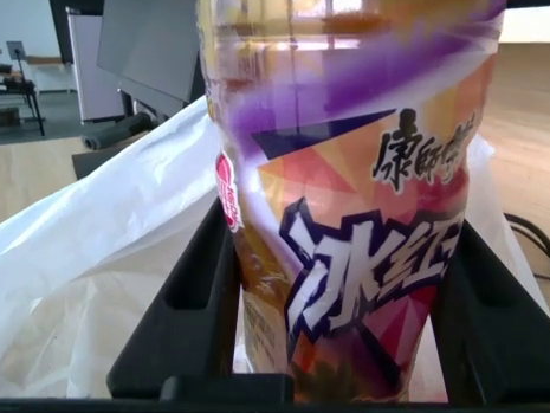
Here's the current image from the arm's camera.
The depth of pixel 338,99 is 6.2 cm.
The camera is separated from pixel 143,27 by 38.7 cm.
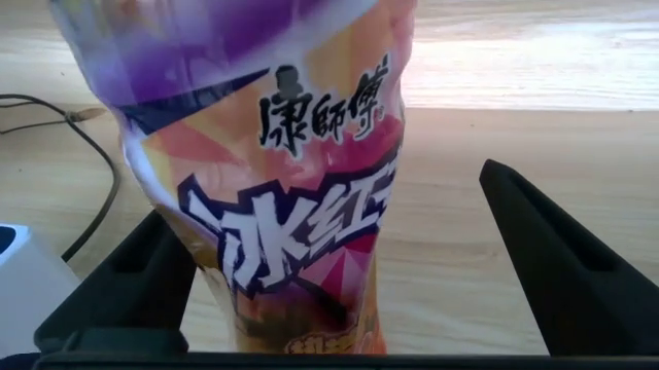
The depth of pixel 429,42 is 29.9 cm.
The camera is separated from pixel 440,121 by 30.4 cm.
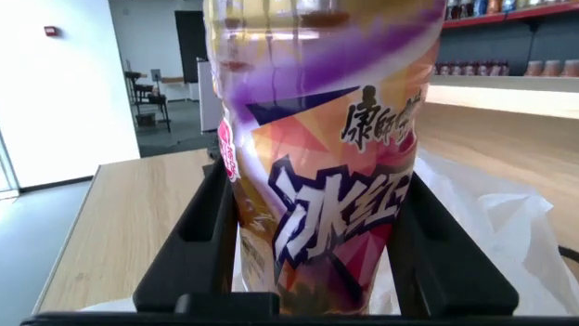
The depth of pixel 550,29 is 146.7 cm.
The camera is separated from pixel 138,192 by 50.0 cm.
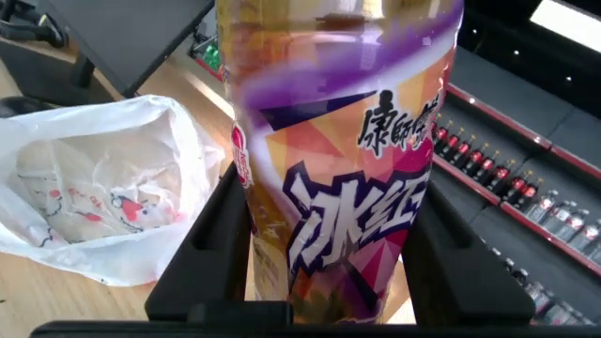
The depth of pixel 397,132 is 7.0 cm.
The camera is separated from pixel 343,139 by 6.7 cm.
